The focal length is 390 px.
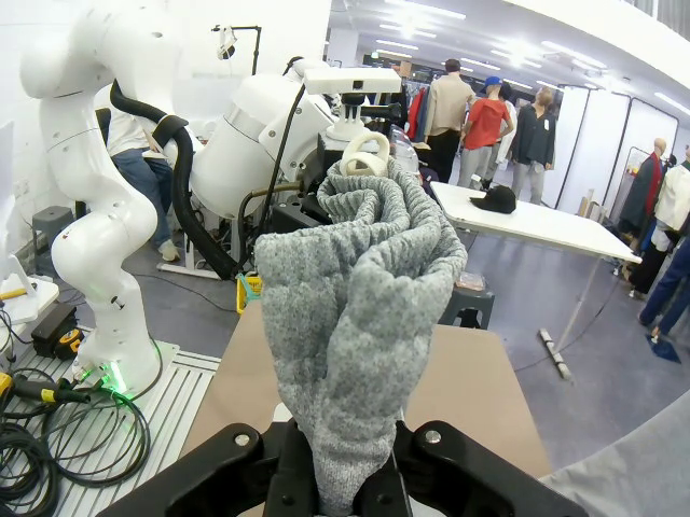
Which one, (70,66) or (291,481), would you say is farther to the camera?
(70,66)

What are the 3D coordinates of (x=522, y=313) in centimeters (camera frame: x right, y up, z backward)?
(129.0, -30.2, -265.6)

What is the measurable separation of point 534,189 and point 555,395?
2805 millimetres

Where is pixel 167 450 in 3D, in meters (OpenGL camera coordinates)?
(-0.331, -0.332, -0.627)

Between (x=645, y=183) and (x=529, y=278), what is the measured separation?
165.8cm

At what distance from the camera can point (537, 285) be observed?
10.174 ft

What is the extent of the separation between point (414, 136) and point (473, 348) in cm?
342.6

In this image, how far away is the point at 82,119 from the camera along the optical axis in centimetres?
50.2

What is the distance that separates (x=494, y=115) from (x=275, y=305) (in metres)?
3.883

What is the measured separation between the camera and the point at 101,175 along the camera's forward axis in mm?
564

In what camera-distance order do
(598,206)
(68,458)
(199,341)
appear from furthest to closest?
(598,206), (199,341), (68,458)

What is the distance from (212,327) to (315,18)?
9.583ft

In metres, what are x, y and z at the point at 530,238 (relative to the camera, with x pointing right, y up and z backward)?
(0.851, 0.156, -1.661)

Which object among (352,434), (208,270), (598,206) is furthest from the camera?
(598,206)

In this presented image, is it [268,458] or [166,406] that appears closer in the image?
[268,458]

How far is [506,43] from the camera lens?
4.957 metres

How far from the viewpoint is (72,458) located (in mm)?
543

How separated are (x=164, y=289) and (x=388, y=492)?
2533mm

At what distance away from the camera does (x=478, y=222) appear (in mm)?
1646

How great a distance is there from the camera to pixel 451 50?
5559 mm

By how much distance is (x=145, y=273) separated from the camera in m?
2.447

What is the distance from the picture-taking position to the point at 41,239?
218.8cm

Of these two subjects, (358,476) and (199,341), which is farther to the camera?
(199,341)
